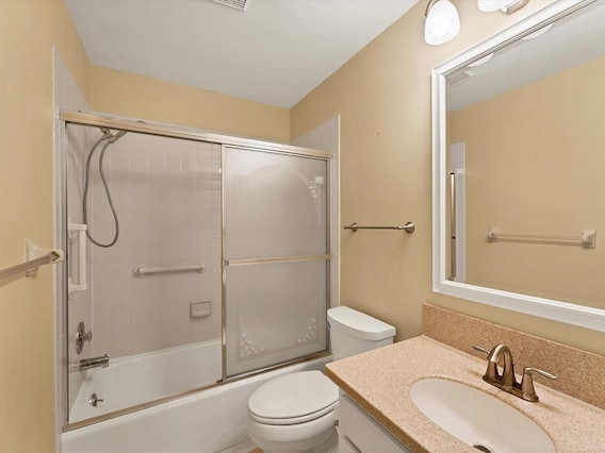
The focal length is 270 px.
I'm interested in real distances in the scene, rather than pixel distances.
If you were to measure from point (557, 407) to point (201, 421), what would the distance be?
5.32 feet

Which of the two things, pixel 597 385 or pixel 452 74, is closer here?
pixel 597 385

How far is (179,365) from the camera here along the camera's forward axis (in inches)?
86.4

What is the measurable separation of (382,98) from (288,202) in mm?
871

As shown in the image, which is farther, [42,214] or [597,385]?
[42,214]

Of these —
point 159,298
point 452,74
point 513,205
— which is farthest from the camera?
point 159,298

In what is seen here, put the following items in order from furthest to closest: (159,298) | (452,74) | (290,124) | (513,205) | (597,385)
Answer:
(290,124) → (159,298) → (452,74) → (513,205) → (597,385)

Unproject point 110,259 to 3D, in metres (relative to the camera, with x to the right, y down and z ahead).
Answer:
(-1.40, 0.25, 2.04)

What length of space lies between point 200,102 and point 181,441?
2351 mm

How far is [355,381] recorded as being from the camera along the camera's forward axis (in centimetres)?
85

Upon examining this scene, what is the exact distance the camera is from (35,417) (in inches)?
39.4

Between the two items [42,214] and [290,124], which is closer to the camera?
[42,214]

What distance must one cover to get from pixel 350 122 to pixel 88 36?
5.44ft

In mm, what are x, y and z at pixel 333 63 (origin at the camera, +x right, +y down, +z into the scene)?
(226, -1142, 1858)

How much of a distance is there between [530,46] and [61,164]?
1.98 metres

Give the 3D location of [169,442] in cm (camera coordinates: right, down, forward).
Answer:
(-69, 114, 145)

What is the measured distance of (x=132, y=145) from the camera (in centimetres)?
209

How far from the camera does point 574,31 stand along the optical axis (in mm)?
800

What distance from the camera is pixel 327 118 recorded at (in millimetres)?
2059

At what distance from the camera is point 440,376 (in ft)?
2.90

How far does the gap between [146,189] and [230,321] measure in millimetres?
1260

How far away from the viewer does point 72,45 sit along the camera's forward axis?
1.52 meters

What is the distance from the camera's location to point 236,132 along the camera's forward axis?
243cm
